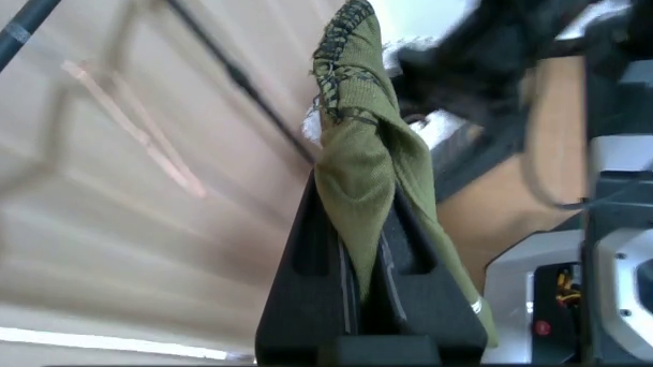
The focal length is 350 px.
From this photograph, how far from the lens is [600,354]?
37.0 centimetres

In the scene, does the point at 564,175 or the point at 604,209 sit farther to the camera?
the point at 564,175

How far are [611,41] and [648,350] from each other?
1.335ft

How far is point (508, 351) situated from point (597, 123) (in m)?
0.585

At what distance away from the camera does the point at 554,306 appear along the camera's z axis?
80.1 cm

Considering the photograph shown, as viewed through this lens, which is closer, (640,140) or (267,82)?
(640,140)

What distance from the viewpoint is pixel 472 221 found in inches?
48.72

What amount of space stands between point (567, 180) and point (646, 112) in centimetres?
83.0

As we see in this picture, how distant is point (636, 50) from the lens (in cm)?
47.5

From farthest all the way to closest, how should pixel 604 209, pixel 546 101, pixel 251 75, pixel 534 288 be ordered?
pixel 546 101
pixel 251 75
pixel 534 288
pixel 604 209

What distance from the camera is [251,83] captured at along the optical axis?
1010 millimetres

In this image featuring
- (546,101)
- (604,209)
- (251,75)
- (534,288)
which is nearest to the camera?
(604,209)

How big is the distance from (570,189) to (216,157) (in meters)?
1.134

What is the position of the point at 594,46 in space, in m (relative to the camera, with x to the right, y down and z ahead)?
(0.394, -0.201, 0.513)

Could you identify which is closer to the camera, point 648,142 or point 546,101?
point 648,142

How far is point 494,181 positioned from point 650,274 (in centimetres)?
94.0

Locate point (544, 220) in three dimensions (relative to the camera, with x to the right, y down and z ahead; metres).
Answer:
(0.709, 0.121, 1.136)

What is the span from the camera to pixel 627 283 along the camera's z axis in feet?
1.234

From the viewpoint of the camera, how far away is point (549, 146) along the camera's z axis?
1.257 meters

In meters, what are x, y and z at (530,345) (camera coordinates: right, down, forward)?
(0.470, 0.373, 0.801)

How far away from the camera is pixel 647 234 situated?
39.0 cm

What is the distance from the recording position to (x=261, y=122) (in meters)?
1.104

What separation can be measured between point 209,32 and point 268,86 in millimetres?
238
